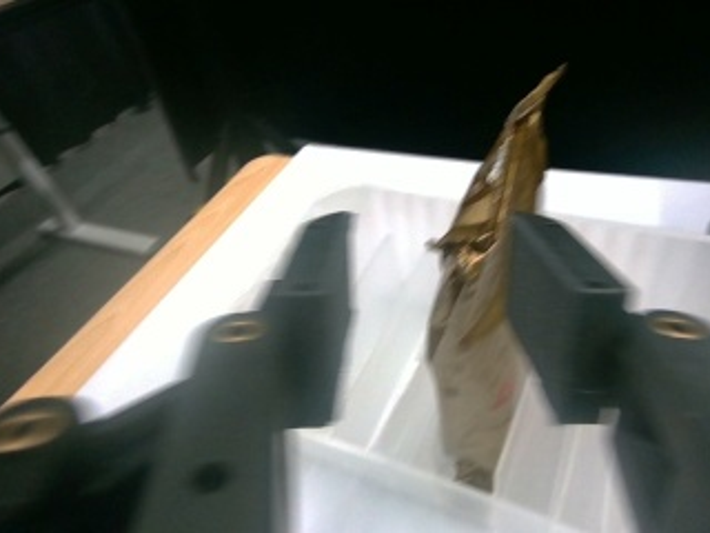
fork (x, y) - Not visible
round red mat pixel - Not in this picture
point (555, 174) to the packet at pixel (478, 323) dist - 31.3 cm
